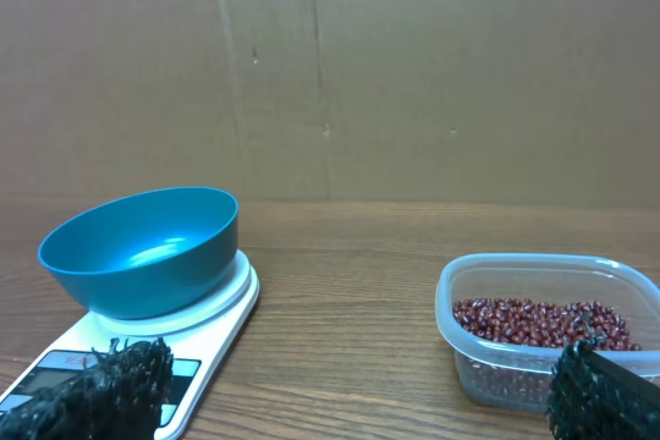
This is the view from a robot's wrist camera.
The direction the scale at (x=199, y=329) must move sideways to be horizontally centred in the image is right.
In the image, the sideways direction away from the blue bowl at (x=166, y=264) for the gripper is right.
